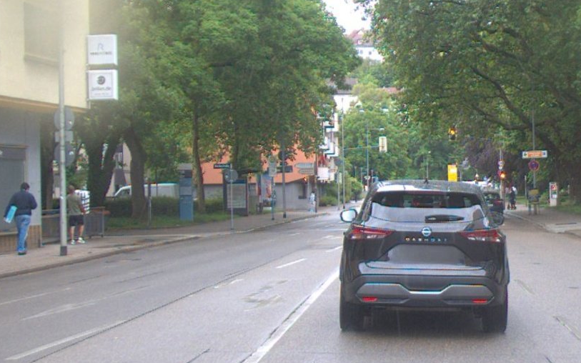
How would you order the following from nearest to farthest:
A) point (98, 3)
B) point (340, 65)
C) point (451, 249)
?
1. point (451, 249)
2. point (98, 3)
3. point (340, 65)

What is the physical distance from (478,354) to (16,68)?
22212 mm

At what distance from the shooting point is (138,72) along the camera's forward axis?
132ft

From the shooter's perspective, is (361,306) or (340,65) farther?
(340,65)

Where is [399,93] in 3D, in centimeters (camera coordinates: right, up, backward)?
(743, 576, -7843)

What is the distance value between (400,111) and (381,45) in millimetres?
6040

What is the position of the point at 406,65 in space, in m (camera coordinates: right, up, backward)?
(6.59, 6.26, -65.17)

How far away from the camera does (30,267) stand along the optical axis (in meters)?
26.3

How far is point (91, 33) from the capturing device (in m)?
35.1

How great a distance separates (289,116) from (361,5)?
49.9 ft

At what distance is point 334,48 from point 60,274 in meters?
28.6

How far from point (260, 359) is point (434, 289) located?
2.01 m

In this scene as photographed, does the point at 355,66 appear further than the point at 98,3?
Yes

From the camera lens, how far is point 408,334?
470 inches

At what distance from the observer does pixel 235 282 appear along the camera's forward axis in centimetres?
1892

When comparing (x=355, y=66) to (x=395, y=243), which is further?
(x=355, y=66)

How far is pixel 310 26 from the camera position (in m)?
49.6

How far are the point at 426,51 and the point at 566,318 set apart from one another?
4825 cm

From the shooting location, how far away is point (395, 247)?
450 inches

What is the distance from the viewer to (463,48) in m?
62.9

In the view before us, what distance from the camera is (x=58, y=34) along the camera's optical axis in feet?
110

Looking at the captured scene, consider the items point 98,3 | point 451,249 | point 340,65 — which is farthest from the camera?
point 340,65

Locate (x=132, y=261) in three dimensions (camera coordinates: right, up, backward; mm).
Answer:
(-3582, -1767, -27345)
